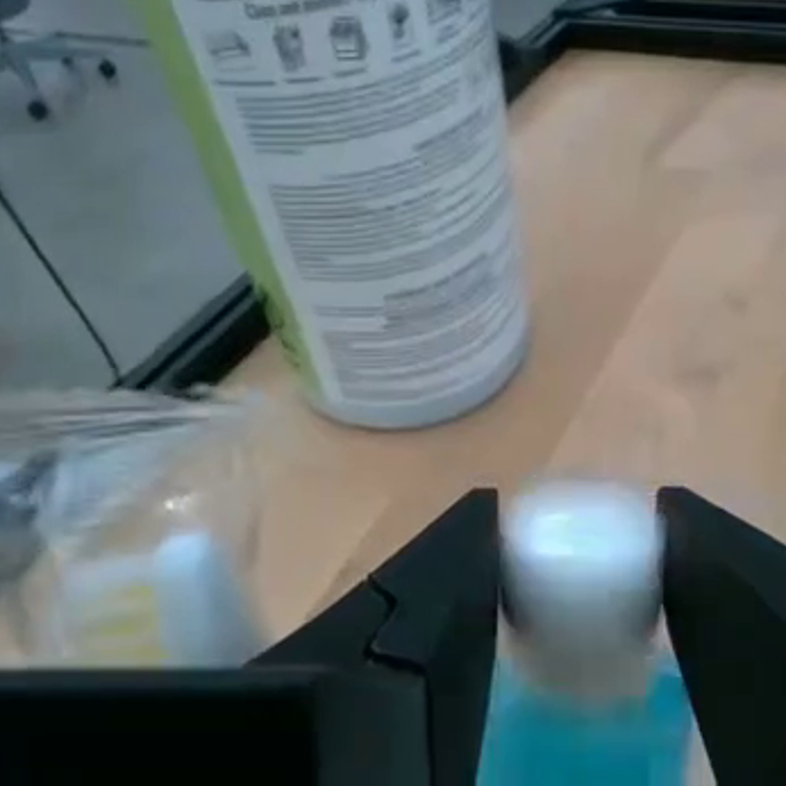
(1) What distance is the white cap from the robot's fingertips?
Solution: about 1.4 cm
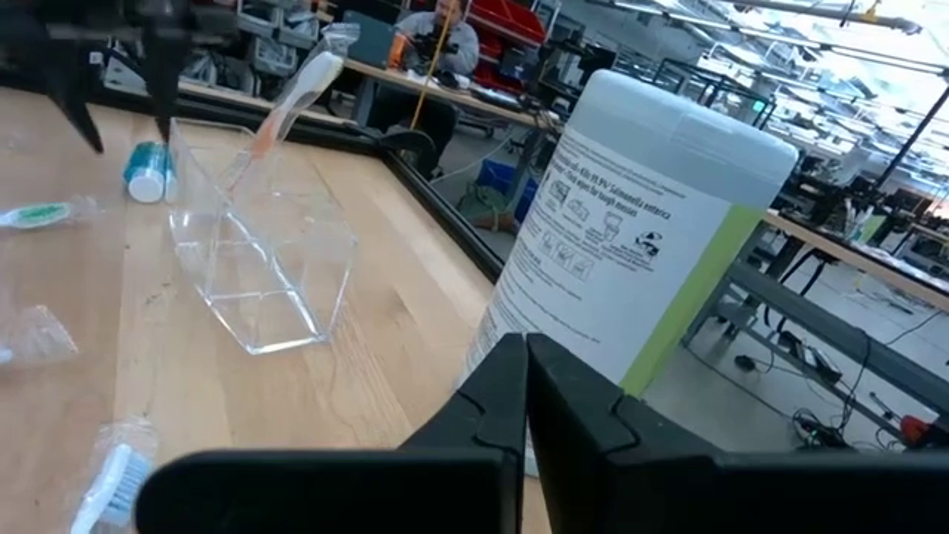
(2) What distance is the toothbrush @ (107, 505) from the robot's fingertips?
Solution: about 17.8 cm
